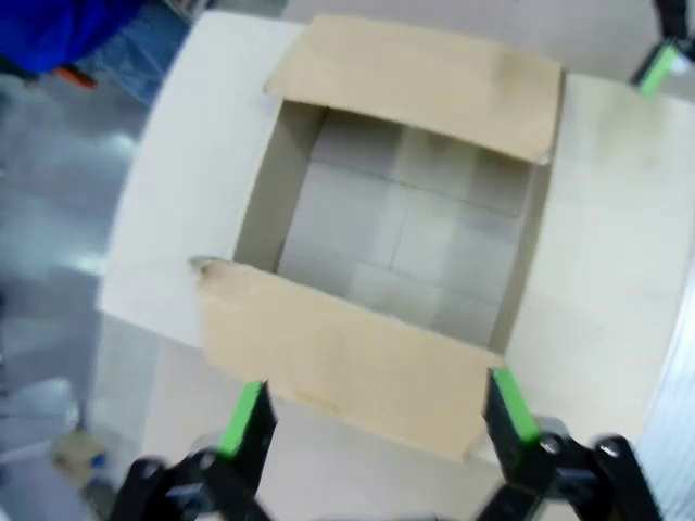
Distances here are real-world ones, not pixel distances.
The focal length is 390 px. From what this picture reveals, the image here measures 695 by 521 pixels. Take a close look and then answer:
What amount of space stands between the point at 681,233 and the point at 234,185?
39.3cm

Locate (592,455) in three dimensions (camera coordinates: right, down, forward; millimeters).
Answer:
(64, 49, 80)

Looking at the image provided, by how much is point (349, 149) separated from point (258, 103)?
123mm

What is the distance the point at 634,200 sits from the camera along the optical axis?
254 millimetres

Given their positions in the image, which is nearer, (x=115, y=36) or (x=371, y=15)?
(x=371, y=15)

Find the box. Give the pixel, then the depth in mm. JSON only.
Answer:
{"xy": [403, 233], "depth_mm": 412}

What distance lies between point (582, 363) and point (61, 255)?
7.554ft

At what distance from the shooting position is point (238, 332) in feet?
1.014

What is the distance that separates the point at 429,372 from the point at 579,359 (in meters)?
0.126

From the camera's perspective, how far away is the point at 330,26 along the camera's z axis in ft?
1.077

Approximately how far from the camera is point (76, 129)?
5.937ft

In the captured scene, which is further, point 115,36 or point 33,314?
point 33,314

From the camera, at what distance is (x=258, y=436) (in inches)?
4.76

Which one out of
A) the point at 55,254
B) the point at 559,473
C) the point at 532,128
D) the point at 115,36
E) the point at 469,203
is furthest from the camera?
the point at 55,254

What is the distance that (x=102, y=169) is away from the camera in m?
1.705

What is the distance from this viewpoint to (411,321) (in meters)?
0.397

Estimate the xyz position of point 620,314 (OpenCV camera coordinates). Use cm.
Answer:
(21.1, 3.7, 25.2)

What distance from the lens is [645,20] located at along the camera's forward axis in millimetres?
344
